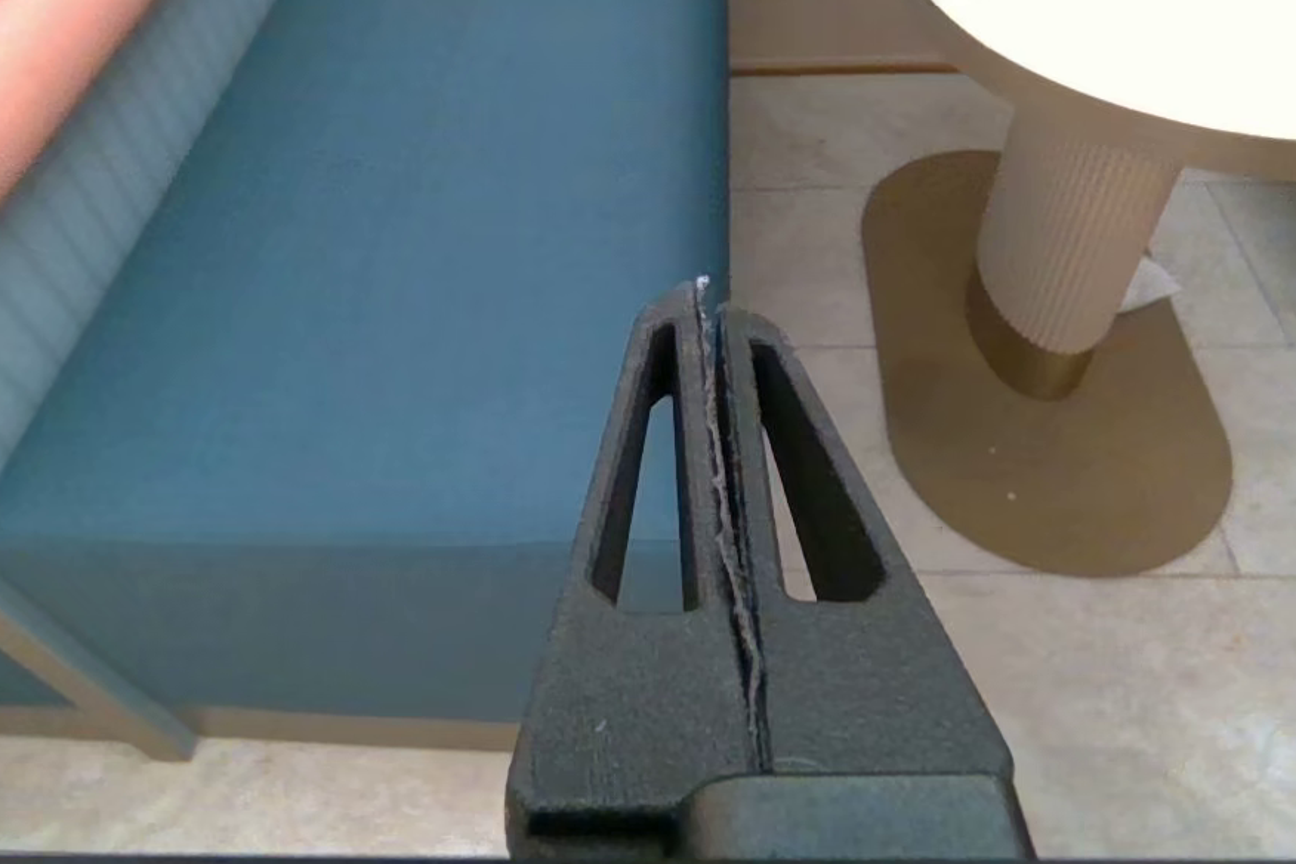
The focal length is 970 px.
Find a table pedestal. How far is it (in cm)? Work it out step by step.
Location: (1055, 428)
Edges: (1006, 151), (1083, 575)
Size in the image = √((1083 − 1006)² + (575 − 151)²) = 431 px
True size ≈ 46.0 cm
Depth = focal length × true size / size in the image = 970 × 46.0 / 431 = 103.5 cm
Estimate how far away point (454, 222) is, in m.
0.765
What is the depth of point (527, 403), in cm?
64.2
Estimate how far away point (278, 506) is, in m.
0.603
